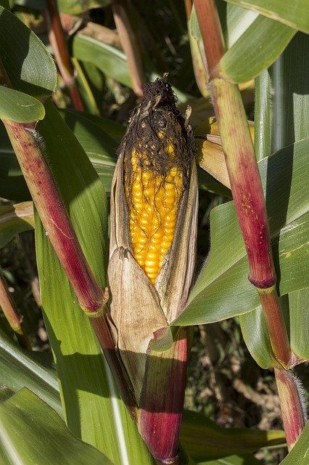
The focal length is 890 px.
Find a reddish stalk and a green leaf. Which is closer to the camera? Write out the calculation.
Reddish stalk: at (54, 213), depth ≈ 60.5 cm
Green leaf: at (64, 308), depth ≈ 72.9 cm
Depths: 60.5 < 72.9
Closer: reddish stalk
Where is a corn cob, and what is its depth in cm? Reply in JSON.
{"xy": [154, 261], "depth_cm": 69.2}
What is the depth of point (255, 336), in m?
0.69
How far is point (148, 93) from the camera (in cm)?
66.8
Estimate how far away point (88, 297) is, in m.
0.65
